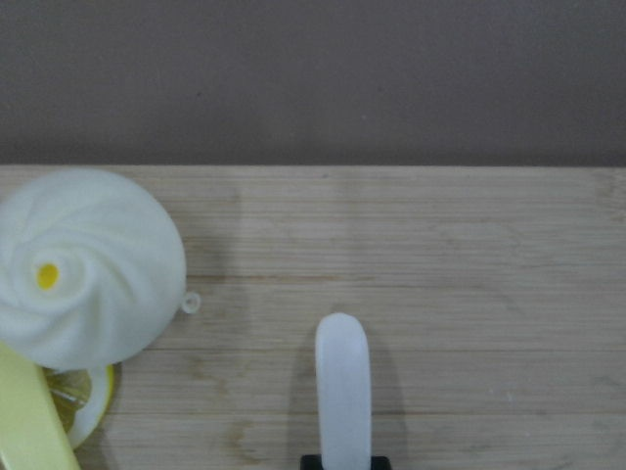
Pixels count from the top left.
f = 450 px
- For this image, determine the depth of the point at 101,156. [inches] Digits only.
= 6.6
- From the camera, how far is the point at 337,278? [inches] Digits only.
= 6.2
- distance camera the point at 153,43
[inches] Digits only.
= 6.6
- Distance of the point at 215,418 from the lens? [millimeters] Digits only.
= 158
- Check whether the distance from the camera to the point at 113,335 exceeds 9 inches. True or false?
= false
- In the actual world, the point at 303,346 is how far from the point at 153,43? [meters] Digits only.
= 0.123
